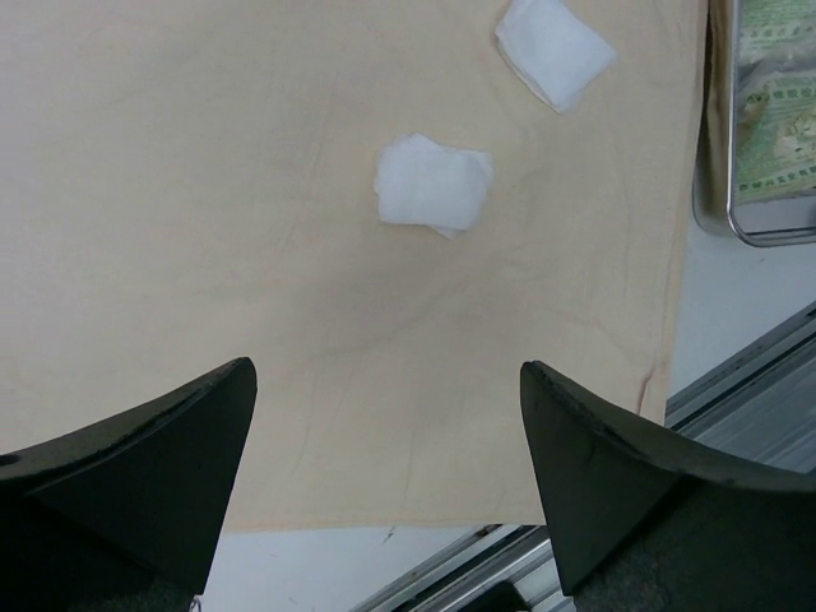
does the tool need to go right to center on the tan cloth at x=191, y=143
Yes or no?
No
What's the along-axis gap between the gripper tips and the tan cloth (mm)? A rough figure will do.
207 mm
